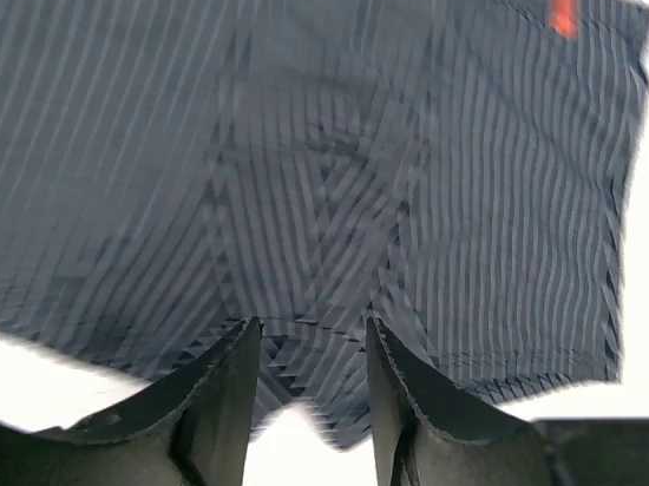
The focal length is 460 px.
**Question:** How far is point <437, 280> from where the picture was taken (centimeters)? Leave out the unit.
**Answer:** 24.2

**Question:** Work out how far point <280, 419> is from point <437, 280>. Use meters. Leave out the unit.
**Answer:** 0.107

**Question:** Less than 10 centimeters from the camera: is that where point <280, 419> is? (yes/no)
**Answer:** No.

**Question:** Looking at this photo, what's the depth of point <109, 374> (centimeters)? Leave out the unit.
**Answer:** 20.2

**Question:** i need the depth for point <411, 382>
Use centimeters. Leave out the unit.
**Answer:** 9.1

